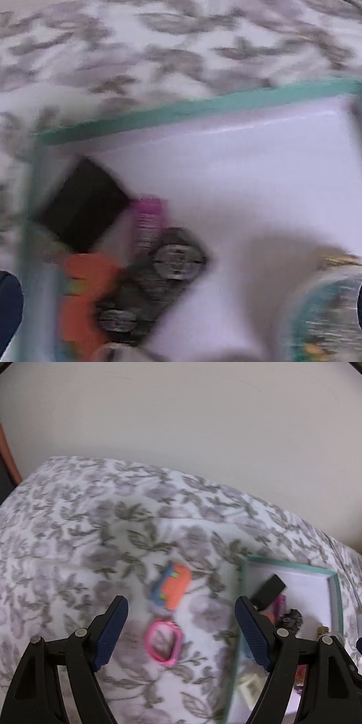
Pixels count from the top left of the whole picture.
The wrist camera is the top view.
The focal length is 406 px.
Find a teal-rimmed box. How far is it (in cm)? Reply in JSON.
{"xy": [199, 109], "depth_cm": 26.4}
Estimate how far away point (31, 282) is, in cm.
22.6
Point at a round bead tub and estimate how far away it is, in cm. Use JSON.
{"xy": [334, 334], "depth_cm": 15.7}
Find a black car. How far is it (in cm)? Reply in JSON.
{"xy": [154, 283], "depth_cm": 19.3}
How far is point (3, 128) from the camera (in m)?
0.32
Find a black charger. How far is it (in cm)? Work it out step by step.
Location: (85, 202)
Edges: (55, 240), (111, 175)
Apparent size = sqrt((111 - 55)**2 + (240 - 175)**2) = 86 px
True size ~ 4.9 cm
Depth = focal length * true size / apparent size = 406 * 4.9 / 86 = 23.1 cm
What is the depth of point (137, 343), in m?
0.19
